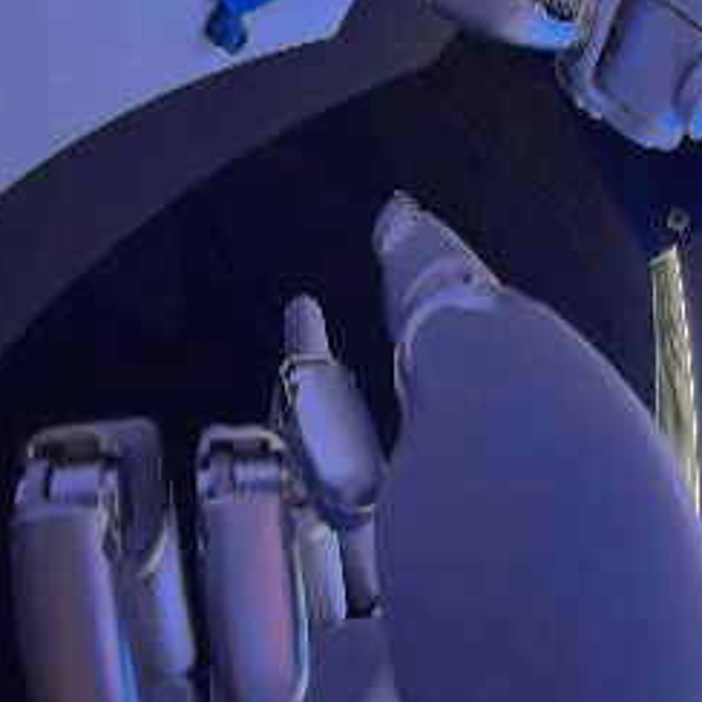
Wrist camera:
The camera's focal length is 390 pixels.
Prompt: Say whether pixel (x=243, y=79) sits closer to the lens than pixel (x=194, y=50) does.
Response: No

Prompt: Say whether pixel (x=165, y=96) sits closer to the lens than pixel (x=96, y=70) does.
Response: No

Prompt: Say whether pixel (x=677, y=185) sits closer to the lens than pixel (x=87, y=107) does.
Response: No

